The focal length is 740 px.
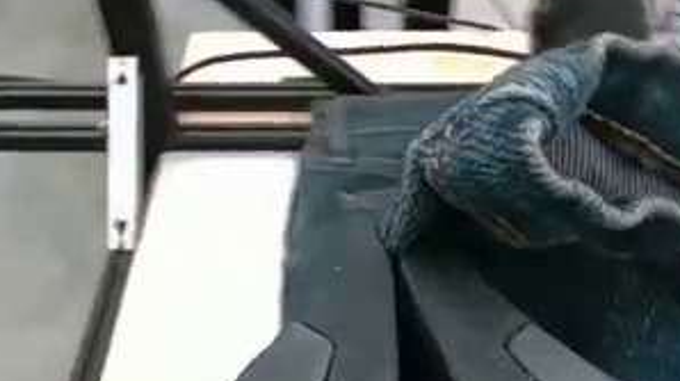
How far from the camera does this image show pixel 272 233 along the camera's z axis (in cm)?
59.3

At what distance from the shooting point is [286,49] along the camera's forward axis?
1.877ft

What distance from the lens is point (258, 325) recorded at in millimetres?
535

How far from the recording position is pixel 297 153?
25.99 inches

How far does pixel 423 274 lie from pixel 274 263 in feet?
1.610

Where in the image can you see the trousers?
[496, 213]

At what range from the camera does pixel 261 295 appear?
0.552 metres

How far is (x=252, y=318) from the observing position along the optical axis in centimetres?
53.8

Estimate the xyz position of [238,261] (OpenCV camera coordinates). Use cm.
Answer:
(-7.9, 5.4, 57.5)

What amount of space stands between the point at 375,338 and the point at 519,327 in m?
0.015

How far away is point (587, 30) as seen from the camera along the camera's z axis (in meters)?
0.528

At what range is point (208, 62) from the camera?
2.232 ft

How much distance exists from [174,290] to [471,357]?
508mm

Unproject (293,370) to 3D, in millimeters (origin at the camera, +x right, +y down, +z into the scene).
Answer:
(-4, 15, 65)
